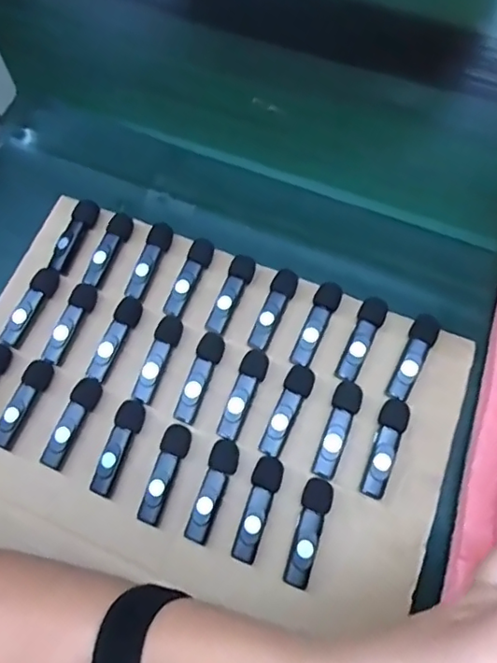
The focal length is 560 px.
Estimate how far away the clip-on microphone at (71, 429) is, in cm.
39.8
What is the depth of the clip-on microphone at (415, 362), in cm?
40.6
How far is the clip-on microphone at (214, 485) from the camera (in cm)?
37.7
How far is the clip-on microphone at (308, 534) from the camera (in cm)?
36.6
